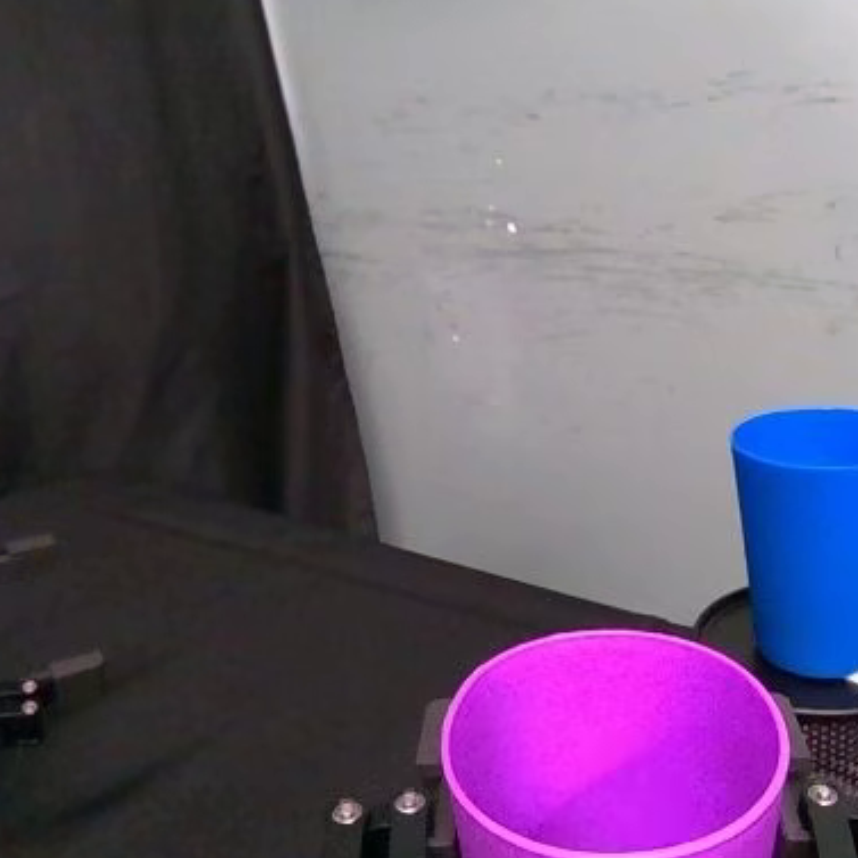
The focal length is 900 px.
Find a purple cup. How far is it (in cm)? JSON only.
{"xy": [613, 759], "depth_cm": 16.3}
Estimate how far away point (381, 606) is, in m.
0.566
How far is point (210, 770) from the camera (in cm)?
43.2
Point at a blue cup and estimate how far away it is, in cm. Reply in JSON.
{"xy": [825, 474], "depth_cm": 27.6}
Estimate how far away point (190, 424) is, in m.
0.892
